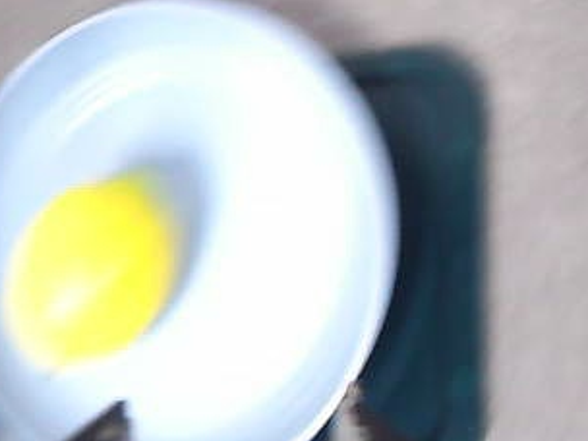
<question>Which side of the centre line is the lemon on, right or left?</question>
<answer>left</answer>
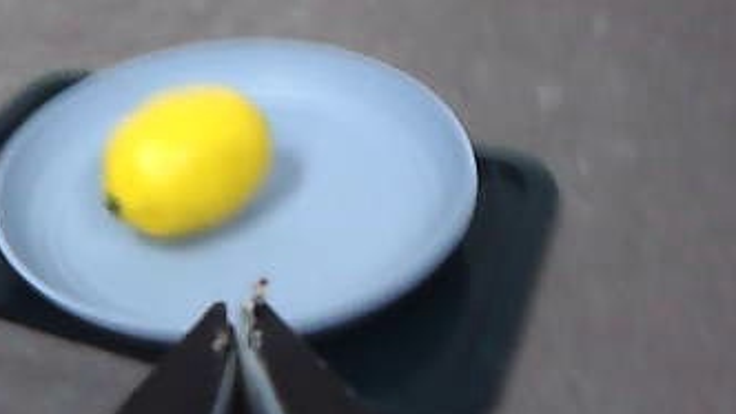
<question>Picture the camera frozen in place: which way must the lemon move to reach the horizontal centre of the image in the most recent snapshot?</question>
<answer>right</answer>
